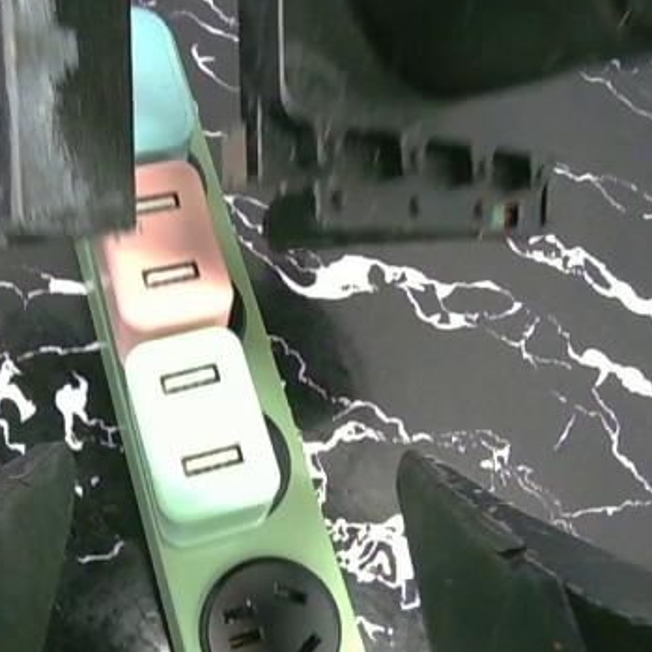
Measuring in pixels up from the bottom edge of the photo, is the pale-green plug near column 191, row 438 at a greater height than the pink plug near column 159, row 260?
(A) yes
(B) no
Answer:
(B) no
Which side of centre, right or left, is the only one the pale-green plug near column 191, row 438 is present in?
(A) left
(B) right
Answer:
(A) left
